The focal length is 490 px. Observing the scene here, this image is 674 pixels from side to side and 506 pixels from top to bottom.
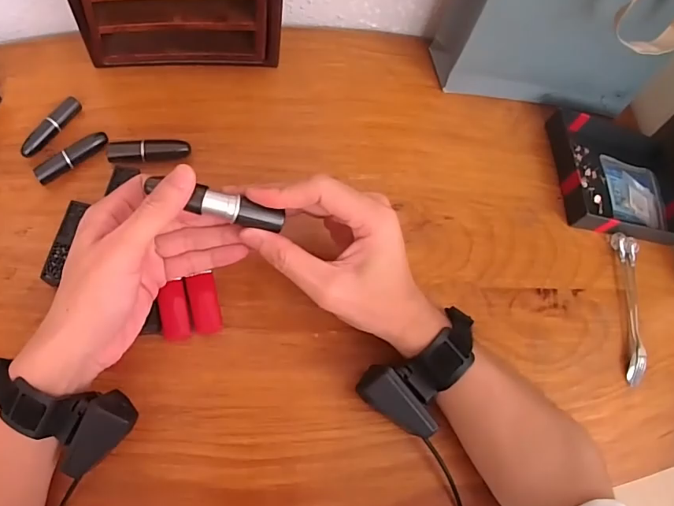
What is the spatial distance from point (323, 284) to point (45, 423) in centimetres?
20.4

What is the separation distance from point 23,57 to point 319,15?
1.091 feet

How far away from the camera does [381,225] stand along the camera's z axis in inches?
12.20

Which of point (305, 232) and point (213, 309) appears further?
point (305, 232)

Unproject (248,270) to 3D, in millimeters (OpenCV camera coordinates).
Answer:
(-72, 14, 385)

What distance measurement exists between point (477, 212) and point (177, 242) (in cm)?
28.9

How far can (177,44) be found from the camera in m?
0.402

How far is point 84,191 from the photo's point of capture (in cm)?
38.6

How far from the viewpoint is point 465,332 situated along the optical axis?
35.1cm

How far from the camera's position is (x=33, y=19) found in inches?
16.56

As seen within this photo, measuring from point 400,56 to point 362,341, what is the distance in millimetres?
315

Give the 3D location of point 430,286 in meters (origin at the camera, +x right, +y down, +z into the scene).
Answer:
(0.085, 0.028, 0.427)

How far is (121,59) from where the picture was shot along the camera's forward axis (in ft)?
1.357

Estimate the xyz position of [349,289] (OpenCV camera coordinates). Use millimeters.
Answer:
(9, 23, 321)

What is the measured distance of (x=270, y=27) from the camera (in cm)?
41.3

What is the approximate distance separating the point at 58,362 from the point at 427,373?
259 mm

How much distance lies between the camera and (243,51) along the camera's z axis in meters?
0.423

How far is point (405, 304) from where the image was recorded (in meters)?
0.341

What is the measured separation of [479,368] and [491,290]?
0.380ft
